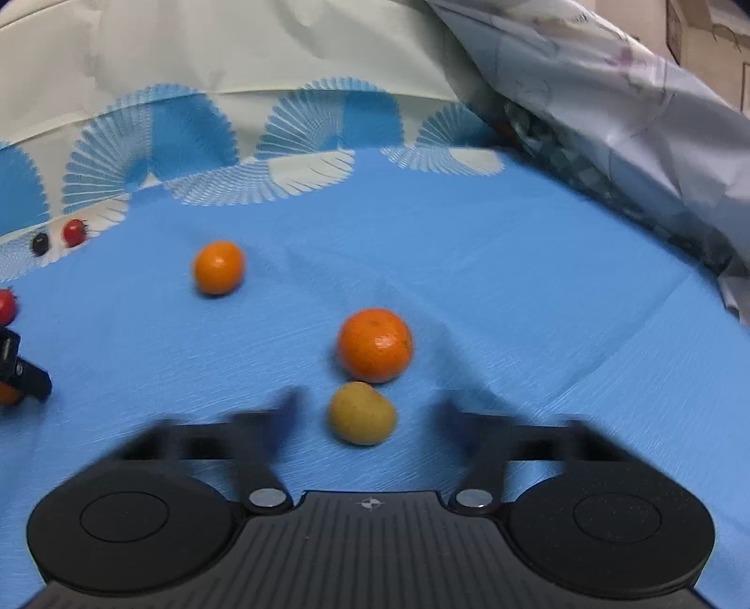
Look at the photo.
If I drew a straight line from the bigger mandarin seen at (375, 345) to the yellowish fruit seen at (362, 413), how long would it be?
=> Roughly 3.5 cm
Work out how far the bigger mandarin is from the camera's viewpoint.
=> Roughly 15.8 cm
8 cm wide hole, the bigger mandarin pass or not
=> Yep
